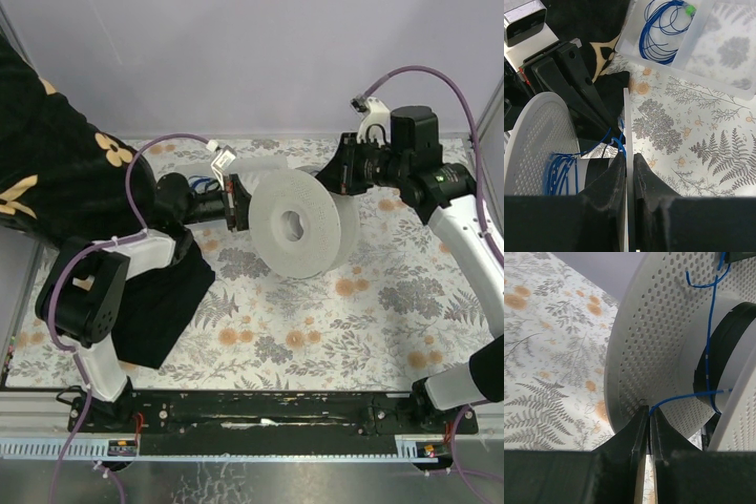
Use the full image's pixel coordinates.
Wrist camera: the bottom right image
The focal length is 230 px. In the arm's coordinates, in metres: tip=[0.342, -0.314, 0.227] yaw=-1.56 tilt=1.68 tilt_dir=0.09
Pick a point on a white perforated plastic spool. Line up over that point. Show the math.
White perforated plastic spool: at (655, 331)
Spot straight below the gripper: (549, 503)
Offset right in the picture ≈ -0.025 m (measured parallel to the ground, though from here the point appears right of the landing spot)
Offset up in the picture ≈ 0.016 m
Picture right, in the arm's axes = (cos(yaw), sin(yaw)) = (cos(-1.56), sin(-1.56)) = (0.011, -1.000)
Picture up, in the arm's axes = (-sin(yaw), cos(yaw)) = (1.000, 0.011)
Move = offset right × picture right + offset up × picture up = -0.025 × (0.011, -1.000) + 0.016 × (1.000, 0.011) = (0.016, 0.025) m
New position = tip + move = (0.342, -0.314) + (0.016, 0.025) = (0.358, -0.289) m
Length of the move = √(0.016² + 0.025²) = 0.030 m
Lined up before moving (within 0.02 m)? 0.030 ≥ 0.02, so no
